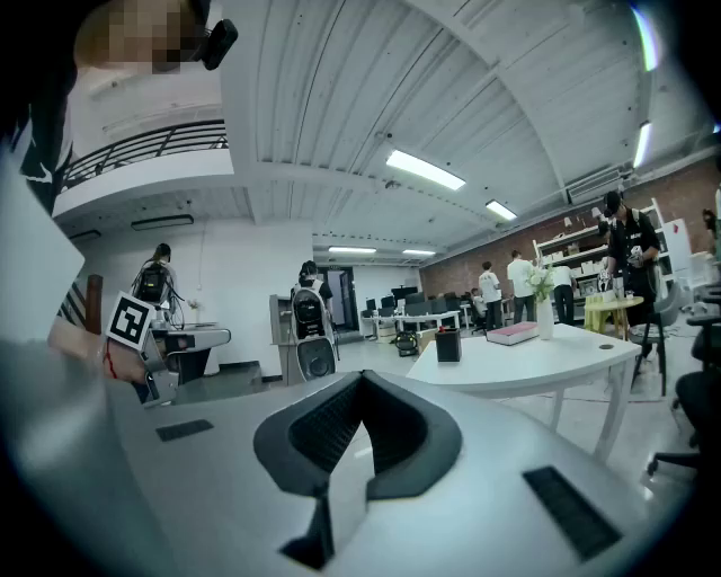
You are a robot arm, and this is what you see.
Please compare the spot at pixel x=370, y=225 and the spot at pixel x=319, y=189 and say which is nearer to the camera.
Should be the spot at pixel x=319, y=189.

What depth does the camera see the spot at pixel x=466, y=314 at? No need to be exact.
15 feet.

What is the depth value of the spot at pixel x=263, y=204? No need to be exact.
About 8 feet.

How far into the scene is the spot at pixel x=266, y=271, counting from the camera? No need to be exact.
I'd say 9 feet.

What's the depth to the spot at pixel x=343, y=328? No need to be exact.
18 feet, roughly.

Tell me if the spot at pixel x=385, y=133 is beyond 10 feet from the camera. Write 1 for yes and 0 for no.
0

